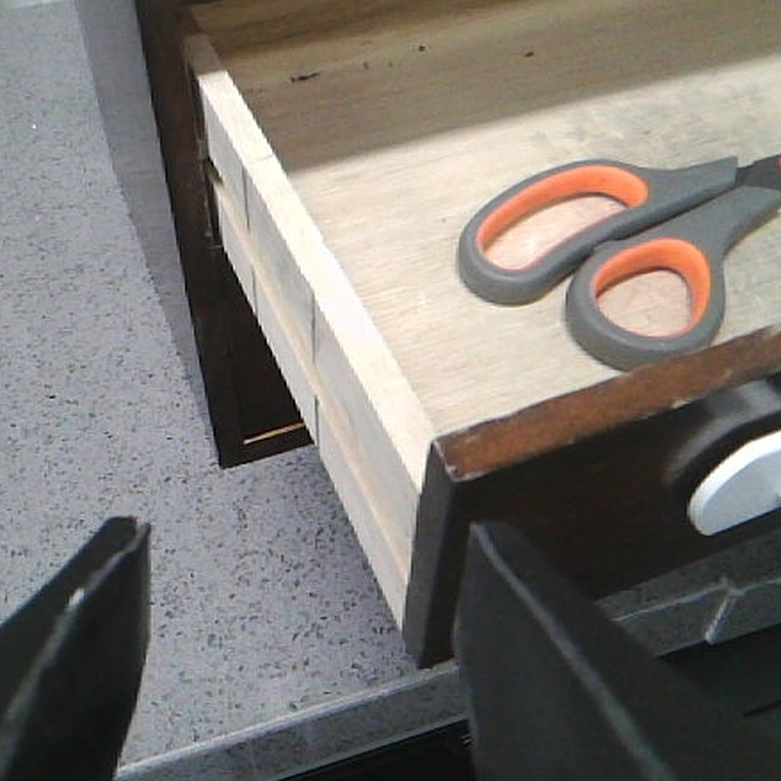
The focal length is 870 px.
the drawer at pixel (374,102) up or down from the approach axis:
Up
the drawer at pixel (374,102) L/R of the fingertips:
Right
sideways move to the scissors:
Right by 12.2 cm
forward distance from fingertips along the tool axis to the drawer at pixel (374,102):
23.9 cm
